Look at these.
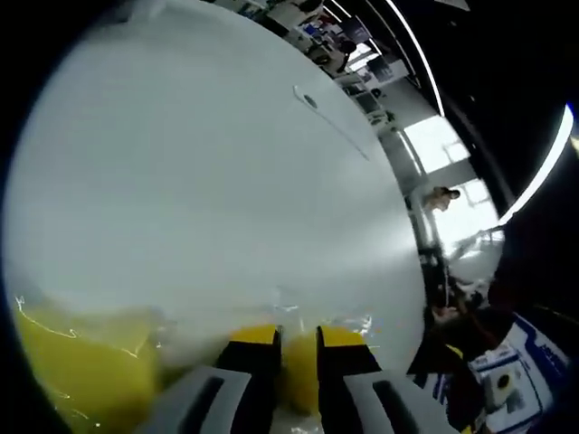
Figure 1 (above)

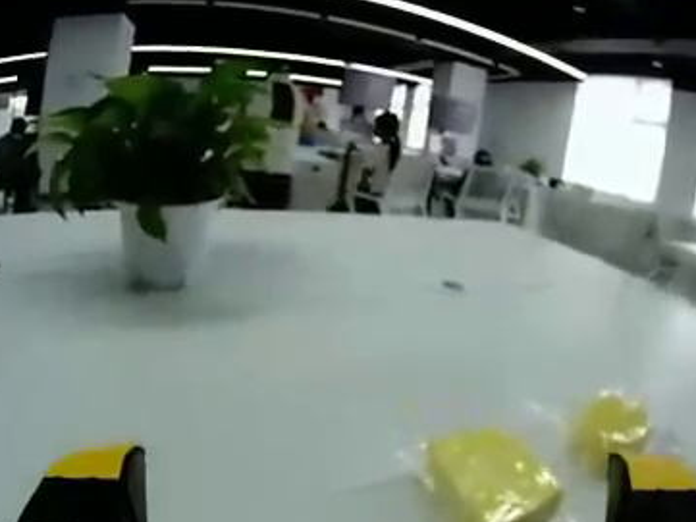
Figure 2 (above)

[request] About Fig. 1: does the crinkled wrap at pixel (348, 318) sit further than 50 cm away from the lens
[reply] no
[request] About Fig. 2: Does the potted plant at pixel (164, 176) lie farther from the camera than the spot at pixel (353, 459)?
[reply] yes
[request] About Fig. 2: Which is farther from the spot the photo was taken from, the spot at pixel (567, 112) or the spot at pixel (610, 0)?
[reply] spot at pixel (567, 112)
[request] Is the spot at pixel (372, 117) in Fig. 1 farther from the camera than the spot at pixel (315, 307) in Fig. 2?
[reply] yes
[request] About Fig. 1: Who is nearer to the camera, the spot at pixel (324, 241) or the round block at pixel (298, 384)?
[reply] round block at pixel (298, 384)
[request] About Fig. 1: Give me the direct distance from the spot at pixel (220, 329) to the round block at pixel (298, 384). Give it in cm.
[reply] 8.4
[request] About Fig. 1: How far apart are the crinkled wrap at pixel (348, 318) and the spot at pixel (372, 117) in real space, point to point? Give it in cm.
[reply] 363.3
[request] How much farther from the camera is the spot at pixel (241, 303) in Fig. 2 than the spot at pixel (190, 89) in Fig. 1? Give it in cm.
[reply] 42.5
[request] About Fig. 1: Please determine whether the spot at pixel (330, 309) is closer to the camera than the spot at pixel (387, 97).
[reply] yes
